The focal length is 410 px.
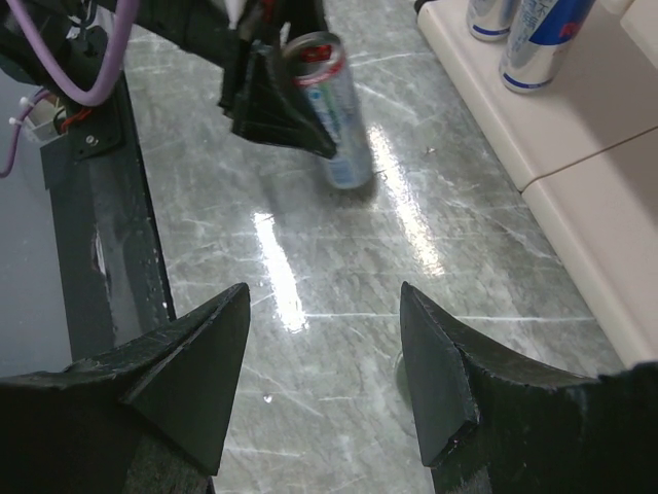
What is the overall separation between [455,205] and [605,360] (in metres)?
0.184

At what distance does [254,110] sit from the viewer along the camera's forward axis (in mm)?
290

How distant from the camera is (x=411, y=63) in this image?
448mm

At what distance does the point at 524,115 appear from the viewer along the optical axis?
1.246ft

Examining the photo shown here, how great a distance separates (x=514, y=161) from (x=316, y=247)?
0.207 meters

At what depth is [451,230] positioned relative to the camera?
0.390 metres

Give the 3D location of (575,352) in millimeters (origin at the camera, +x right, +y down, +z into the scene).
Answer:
(203, 92, 341)

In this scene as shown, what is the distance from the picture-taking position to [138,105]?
510 mm

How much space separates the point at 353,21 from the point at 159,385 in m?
0.501

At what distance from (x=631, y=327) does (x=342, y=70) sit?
298 mm

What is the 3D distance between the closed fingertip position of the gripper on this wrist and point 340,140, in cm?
20.3

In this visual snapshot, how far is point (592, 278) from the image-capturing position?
1.090 ft

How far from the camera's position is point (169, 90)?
0.506 meters

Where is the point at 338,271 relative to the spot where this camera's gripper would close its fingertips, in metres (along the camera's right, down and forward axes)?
(0.007, 0.008, 0.251)

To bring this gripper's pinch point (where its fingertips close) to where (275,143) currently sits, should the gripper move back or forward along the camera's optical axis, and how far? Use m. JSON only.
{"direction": "forward", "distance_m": 0.176}

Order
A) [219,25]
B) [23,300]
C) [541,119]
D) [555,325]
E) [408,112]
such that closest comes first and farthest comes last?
1. [219,25]
2. [555,325]
3. [541,119]
4. [408,112]
5. [23,300]

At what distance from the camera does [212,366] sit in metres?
0.106

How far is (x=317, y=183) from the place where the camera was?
0.430m

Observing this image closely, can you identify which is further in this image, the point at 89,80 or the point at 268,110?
the point at 89,80

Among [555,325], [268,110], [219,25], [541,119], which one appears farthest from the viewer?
[541,119]

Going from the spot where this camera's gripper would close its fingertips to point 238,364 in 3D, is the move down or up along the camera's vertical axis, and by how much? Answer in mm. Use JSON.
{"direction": "down", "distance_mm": 21}

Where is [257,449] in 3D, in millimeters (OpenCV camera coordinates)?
(-73, 188, 370)

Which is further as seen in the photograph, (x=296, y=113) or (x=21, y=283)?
(x=21, y=283)

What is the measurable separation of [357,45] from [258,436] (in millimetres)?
431

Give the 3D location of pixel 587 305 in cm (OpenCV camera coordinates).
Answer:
(21.6, 5.2, 34.5)

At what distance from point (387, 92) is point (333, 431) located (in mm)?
350

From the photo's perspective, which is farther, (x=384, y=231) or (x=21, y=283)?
(x=21, y=283)
